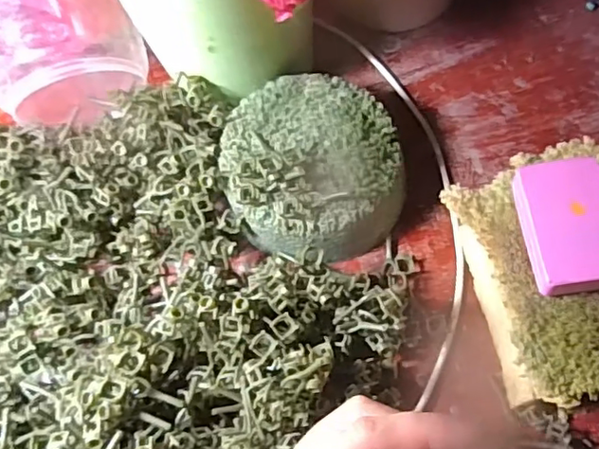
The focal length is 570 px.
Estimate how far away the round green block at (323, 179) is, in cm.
33.4
